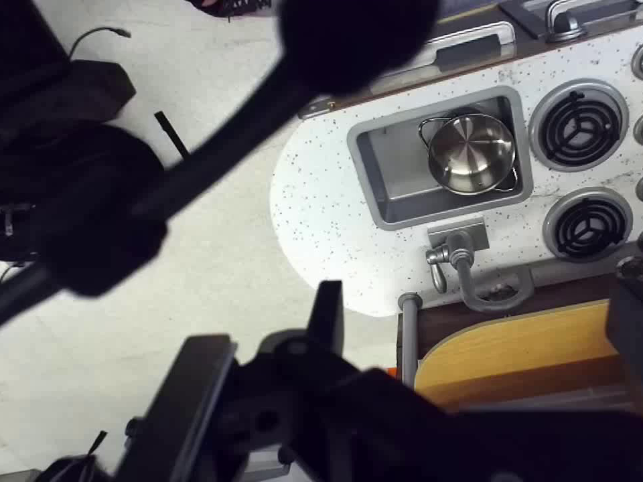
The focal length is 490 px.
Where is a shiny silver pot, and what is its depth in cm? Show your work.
Pixel: (472, 154)
Edges: (428, 164), (513, 139)
Size in the image = sqrt((513 - 428)**2 + (164 - 139)**2) = 89 px
Actual size ~ 13.4 cm
Depth = focal length * actual size / size in the image = 490 * 13.4 / 89 = 73.8 cm
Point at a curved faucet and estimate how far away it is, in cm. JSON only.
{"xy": [465, 260], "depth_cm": 73.6}
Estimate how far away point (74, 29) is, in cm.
96.2
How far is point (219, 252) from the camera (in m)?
1.19
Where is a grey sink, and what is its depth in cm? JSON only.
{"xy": [404, 163], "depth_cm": 78.7}
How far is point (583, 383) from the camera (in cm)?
59.9
